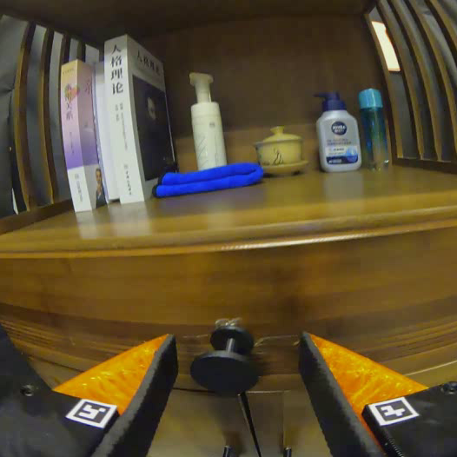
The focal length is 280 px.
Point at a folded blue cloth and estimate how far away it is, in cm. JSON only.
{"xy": [208, 179], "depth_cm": 34.2}
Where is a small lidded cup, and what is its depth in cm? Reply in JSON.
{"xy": [280, 150], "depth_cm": 38.9}
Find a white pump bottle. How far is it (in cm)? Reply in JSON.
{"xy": [208, 124], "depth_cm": 38.0}
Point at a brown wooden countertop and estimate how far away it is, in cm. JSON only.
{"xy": [288, 220], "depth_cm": 16.1}
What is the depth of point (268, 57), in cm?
43.1
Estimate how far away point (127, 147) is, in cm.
31.9
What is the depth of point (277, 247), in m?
0.149
